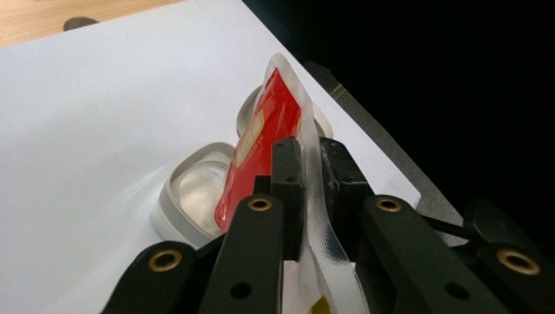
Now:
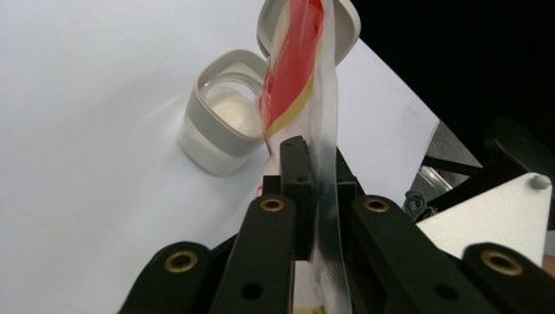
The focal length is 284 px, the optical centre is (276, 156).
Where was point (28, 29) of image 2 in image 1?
[18, 102]
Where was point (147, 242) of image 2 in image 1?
out of view
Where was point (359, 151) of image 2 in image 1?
hidden
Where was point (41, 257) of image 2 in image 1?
out of view
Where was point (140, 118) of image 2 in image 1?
[116, 193]
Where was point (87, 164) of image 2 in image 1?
[51, 242]
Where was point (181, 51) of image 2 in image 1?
[167, 124]
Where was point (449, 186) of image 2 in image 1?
hidden
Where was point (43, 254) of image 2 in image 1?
out of view
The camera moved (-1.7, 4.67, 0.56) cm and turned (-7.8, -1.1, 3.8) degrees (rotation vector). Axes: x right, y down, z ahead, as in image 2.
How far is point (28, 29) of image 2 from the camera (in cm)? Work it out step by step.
Same point in image 1: (18, 102)
Lens distortion: small
With the camera's turn undone = (18, 102) rotated by (7.8, 1.1, -3.8) degrees = (16, 80)
Parallax in y = 80 - 29 = 51 px
Pixels from centre = 80 - 156 = -76 px
Depth = (focal length * move down - pixels from centre * move ahead) / parallax = (284 * 4.67 - (-76) * 0.56) / 51 = (1326.28 - (-42.56)) / 51 = 1368.84 / 51 = 26.8 cm
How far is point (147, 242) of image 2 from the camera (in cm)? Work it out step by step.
Same point in image 1: out of view, so can't triangulate
Depth by eye ≈ 25.0 cm
